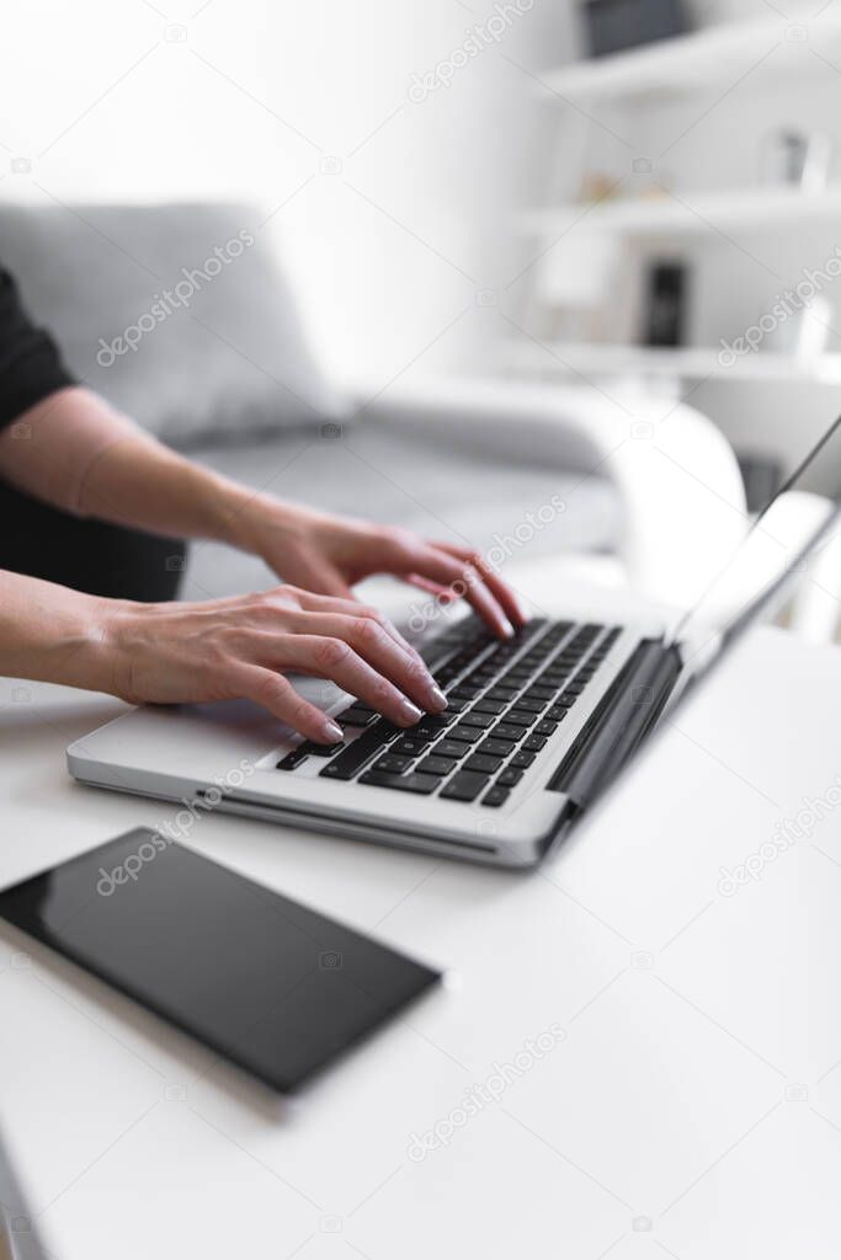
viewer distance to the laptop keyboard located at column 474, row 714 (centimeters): 87.6
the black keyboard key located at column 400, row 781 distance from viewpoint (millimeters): 805
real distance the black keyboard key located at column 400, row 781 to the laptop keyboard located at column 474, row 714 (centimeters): 8.9
